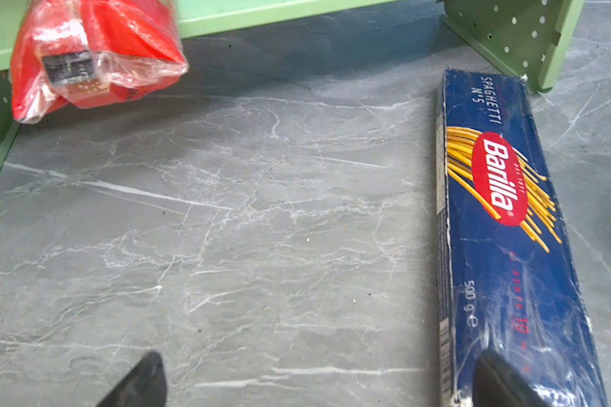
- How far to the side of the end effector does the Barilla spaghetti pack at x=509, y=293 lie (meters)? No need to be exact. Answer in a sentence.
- Relative to the jaws, the side-to-side position of the Barilla spaghetti pack at x=509, y=293 is 0.09 meters right.
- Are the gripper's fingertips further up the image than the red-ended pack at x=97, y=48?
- No.
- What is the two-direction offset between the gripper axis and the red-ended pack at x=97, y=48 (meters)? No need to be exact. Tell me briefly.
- The gripper should go 0.09 meters left and 0.05 meters up.
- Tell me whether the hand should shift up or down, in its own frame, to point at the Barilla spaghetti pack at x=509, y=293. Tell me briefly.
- Shift down.
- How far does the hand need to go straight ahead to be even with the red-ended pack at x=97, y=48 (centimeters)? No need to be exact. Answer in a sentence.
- The forward offset of the red-ended pack at x=97, y=48 from the gripper's fingertips along the approach axis is 10 centimeters.
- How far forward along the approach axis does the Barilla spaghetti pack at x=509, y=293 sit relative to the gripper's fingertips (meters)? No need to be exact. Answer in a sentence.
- Moving straight along its axis, the tool tip reaches the level of the Barilla spaghetti pack at x=509, y=293 after 0.08 meters.
